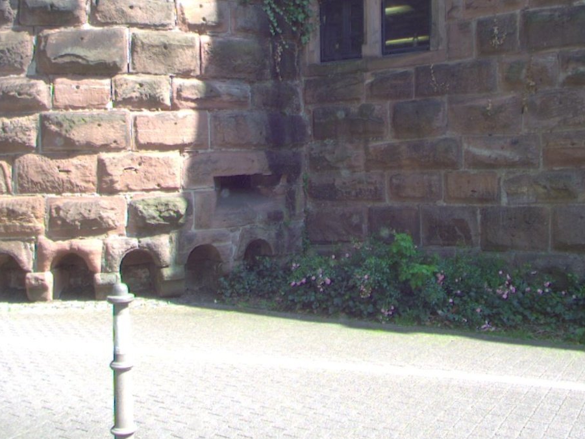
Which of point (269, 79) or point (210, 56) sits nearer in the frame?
point (210, 56)

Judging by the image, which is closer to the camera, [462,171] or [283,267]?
[462,171]

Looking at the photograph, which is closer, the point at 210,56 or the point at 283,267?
the point at 210,56

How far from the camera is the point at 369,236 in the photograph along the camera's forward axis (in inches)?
305

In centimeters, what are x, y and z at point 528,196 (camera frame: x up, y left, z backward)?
(24, -250, -677)

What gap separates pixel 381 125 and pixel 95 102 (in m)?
3.24

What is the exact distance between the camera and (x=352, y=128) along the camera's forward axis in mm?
7684

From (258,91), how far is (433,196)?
7.74 feet

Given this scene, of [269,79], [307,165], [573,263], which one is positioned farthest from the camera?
[307,165]

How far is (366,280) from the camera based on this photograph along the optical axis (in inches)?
245

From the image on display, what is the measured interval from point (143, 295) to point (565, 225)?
15.2 ft

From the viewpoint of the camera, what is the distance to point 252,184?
317 inches

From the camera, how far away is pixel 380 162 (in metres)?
7.55

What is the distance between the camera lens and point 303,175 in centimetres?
806

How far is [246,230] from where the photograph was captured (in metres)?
7.53

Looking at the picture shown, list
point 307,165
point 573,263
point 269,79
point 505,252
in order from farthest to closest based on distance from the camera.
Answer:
1. point 307,165
2. point 269,79
3. point 505,252
4. point 573,263

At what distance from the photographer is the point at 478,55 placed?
694 centimetres

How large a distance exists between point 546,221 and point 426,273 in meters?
1.62

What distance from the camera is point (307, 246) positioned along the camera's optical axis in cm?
813

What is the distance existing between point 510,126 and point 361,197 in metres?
1.88

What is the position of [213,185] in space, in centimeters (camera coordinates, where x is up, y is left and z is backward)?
(37, 90, -726)

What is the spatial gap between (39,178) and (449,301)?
4.40m

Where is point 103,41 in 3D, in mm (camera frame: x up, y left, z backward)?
(1826, 2019, -6727)
